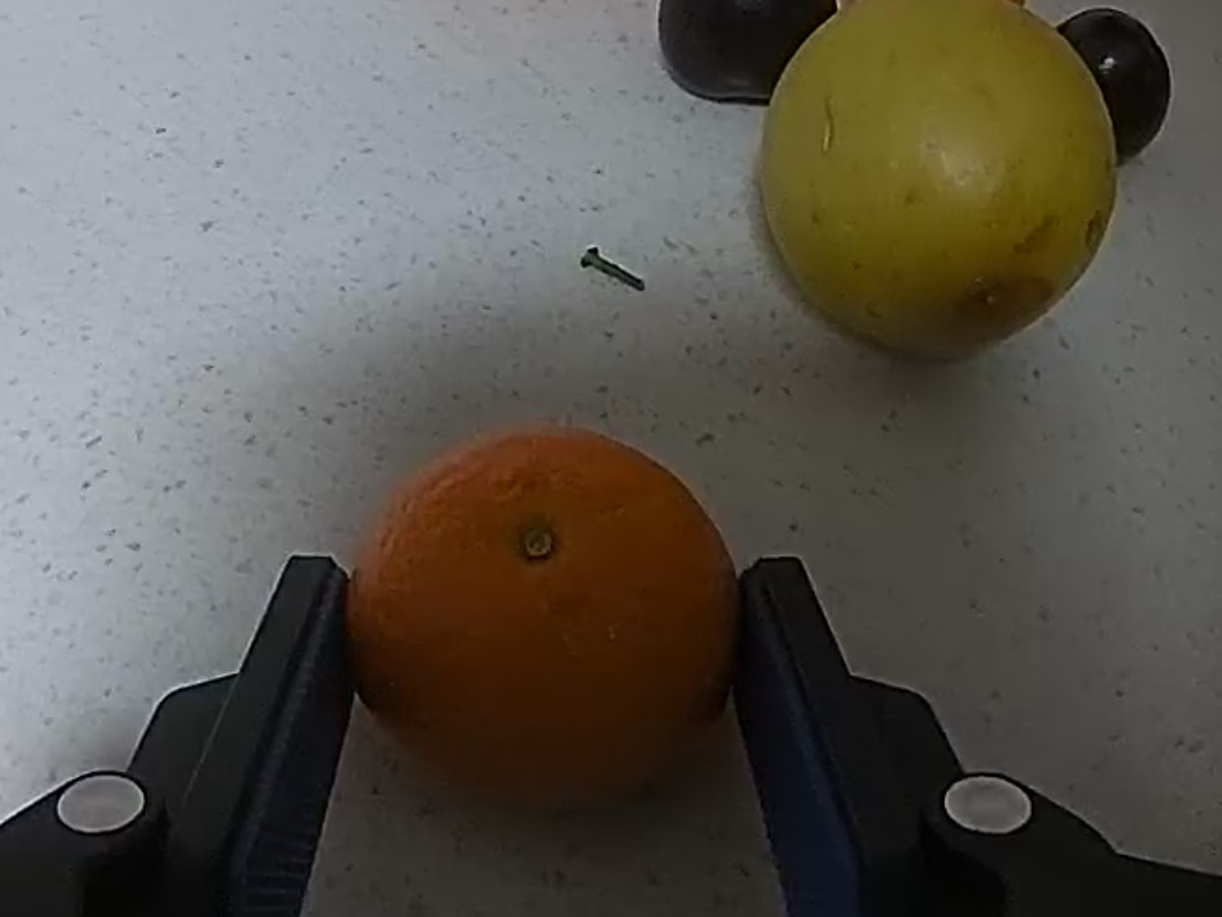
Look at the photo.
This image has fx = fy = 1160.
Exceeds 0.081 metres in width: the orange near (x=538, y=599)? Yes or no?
No.

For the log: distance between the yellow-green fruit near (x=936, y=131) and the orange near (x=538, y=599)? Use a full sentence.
Taking depth into account, the yellow-green fruit near (x=936, y=131) and the orange near (x=538, y=599) are 0.073 metres apart.

